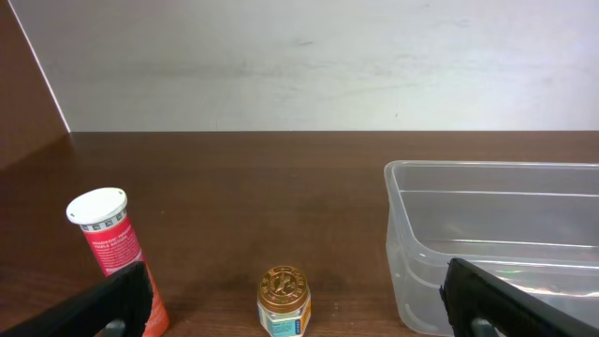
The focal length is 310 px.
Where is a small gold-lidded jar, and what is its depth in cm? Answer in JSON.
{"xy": [284, 290], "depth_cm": 23.8}
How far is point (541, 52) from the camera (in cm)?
53.9
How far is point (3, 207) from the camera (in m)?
0.437
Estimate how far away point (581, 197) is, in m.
0.297
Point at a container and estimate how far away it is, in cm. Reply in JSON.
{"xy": [504, 215], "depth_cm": 31.5}
